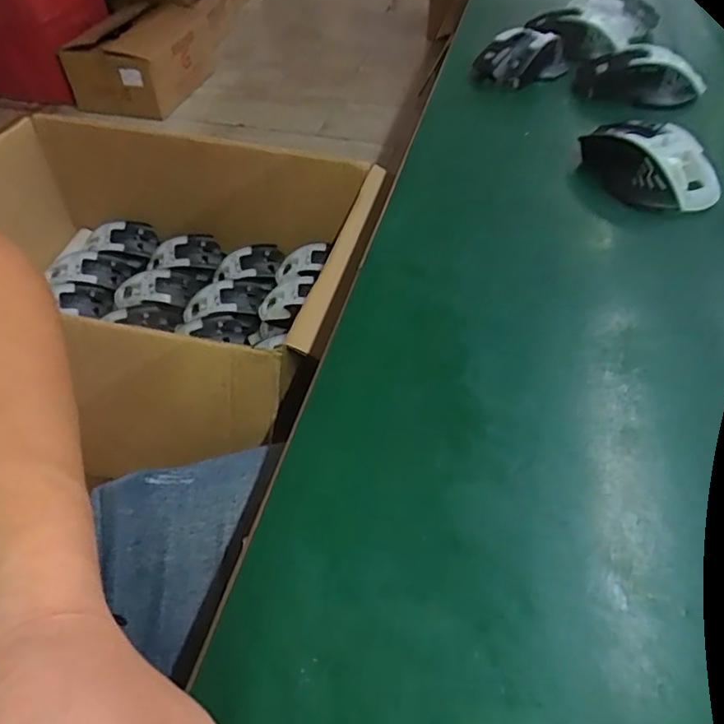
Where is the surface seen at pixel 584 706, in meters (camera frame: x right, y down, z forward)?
(0.083, 0.129, 0.211)

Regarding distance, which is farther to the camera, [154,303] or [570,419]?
[154,303]

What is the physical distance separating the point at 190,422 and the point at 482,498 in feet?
1.145

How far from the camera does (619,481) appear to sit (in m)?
0.270

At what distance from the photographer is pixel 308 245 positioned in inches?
30.88

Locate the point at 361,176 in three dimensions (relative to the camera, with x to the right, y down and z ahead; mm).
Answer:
(-1, -235, 712)

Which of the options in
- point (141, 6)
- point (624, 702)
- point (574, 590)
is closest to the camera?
point (624, 702)

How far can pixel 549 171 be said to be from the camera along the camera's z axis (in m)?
0.449

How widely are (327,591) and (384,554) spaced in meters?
0.030

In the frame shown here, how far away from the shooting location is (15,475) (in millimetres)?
198

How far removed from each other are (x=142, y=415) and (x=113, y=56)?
175.8cm

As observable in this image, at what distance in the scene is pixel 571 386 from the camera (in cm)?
31.4

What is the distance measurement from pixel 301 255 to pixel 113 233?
302mm

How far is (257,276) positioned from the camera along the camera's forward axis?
80.0 cm

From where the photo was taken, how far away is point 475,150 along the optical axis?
0.466m

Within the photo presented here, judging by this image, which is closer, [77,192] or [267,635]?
[267,635]

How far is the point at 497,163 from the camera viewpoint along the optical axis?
448mm

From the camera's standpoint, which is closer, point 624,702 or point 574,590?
point 624,702

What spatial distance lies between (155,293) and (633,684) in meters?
0.729

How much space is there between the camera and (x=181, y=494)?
377 mm

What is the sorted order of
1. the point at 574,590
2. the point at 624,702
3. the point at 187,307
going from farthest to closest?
the point at 187,307 > the point at 574,590 > the point at 624,702

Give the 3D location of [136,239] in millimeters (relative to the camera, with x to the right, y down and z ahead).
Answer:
(-339, -186, 849)

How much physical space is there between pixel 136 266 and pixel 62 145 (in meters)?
0.204
